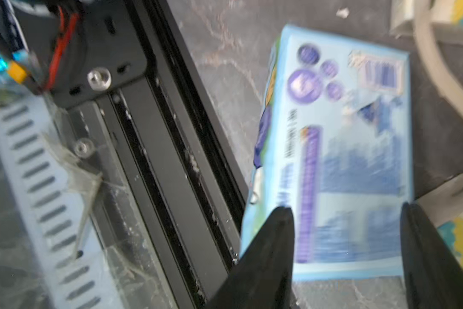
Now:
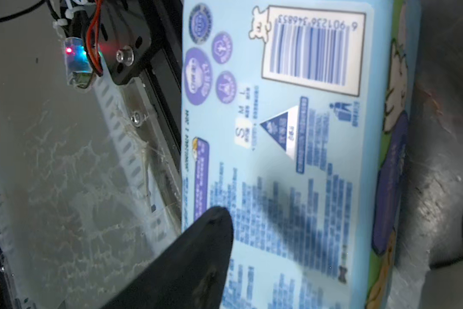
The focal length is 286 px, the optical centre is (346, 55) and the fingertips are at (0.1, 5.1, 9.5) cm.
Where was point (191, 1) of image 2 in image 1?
[297, 41]
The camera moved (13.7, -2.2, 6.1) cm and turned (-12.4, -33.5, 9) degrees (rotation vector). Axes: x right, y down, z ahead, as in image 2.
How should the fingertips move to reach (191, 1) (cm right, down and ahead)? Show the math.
Match in image 1: (297, 41)
Lens distortion: small
Corrected for the turn = (297, 41) rotated by (12.4, 33.5, -9) degrees = (466, -34)
Shift in x = 466 - 191 = 275 px
Pixels from centre = 466 - 346 = 120 px
Depth = (focal length · move right - pixels from centre · move ahead) / shift = (286 · 13.7 - 120 · 6.1) / 275 = (3918.2 - 732) / 275 = 3186.2 / 275 = 11.6 cm
Right of the camera = (x - centre x) · depth / focal length = (191 - 346) · 11.6 / 286 = -6.3 cm
Down from the camera = (y - centre y) · depth / focal length = (1 - 55) · 11.6 / 286 = -2.2 cm
From the fingertips = (right, down, depth) - fingertips = (-6.3, -2.2, 11.6) - (0.1, 5.1, 9.5) = (-6.4, -7.3, 2.1) cm
Is that point where the fingertips would close? no
